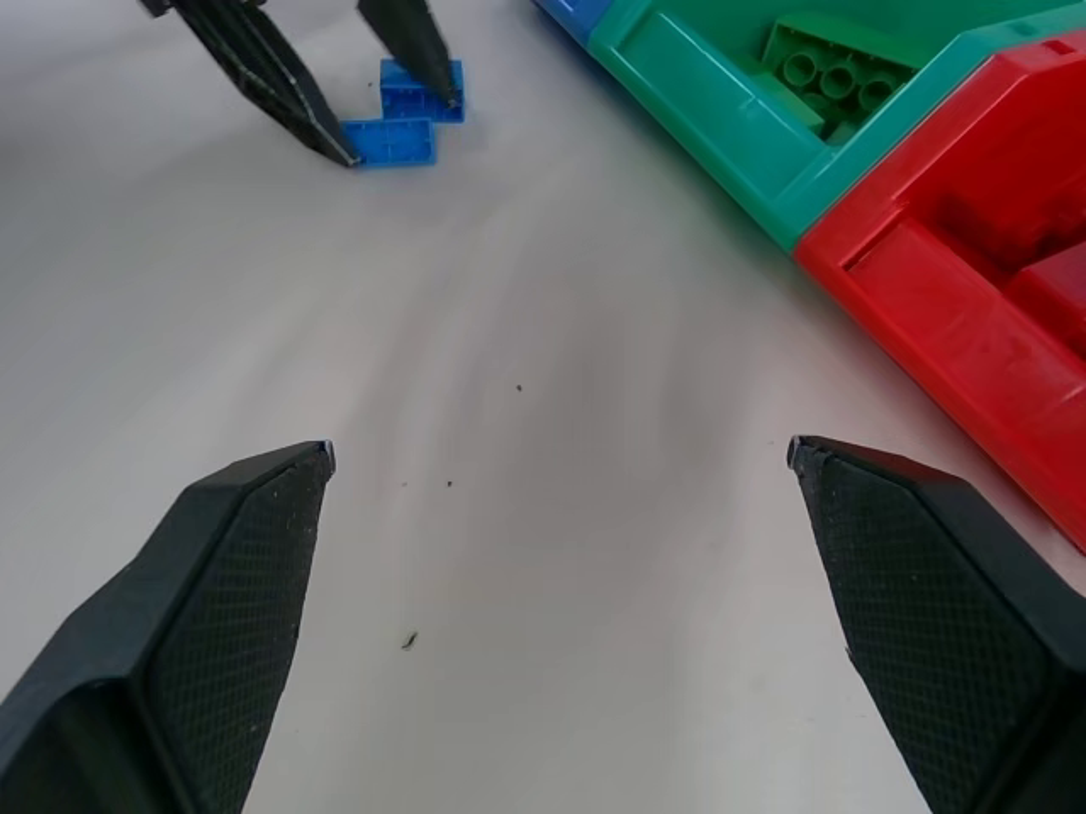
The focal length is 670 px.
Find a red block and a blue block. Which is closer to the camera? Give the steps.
Red block: pixel (974, 202), depth ~ 17.9 cm
Blue block: pixel (401, 143), depth ~ 23.9 cm
Compare the depths: 17.9 < 23.9
Closer: red block
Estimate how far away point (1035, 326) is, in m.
0.157
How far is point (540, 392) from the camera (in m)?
0.196
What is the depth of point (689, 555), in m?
0.166
